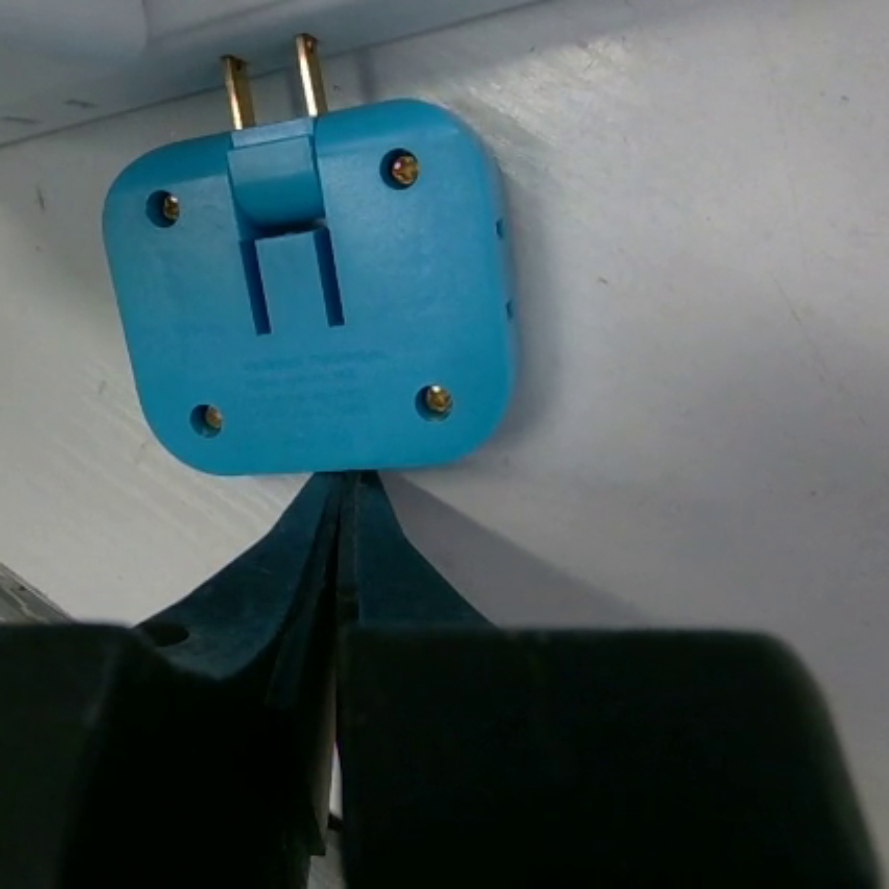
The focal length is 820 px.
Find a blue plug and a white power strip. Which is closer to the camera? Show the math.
Blue plug: pixel (309, 268), depth: about 12.6 cm
White power strip: pixel (9, 42), depth: about 9.9 cm
Compare the depths: 9.9 < 12.6
Closer to the camera: white power strip
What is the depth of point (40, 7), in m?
0.100
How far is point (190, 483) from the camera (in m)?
0.163
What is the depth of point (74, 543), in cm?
17.4
